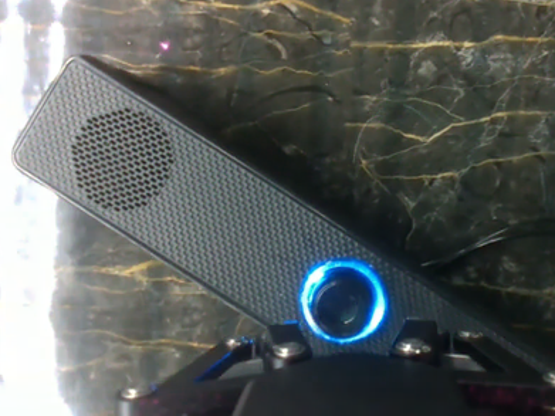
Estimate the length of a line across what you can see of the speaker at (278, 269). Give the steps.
Physical size ≈ 5.5 cm
Edge pixels: (250, 315), (317, 210)
Size in pixels = sqrt((317 - 250)^2 + (315 - 210)^2) = 125 px
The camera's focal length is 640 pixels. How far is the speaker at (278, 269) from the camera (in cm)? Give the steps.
Depth = focal length * physical size / size in pixels = 640 * 5.5 / 125 = 28.2 cm
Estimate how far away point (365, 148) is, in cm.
32.9
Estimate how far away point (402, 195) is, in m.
0.330
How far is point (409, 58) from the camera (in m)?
0.324
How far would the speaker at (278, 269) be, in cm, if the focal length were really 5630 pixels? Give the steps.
Depth = focal length * physical size / size in pixels = 5630 * 5.5 / 125 = 247.7 cm
